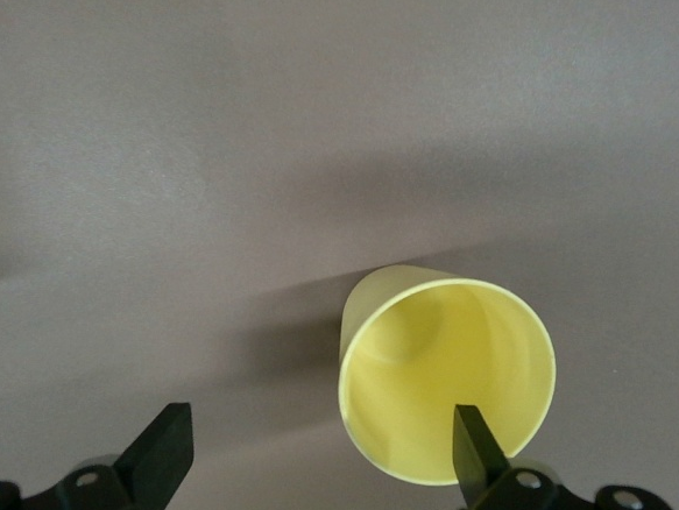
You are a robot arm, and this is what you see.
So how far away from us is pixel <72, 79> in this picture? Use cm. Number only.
20.2
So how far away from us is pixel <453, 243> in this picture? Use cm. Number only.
23.0
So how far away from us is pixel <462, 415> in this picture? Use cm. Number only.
13.9
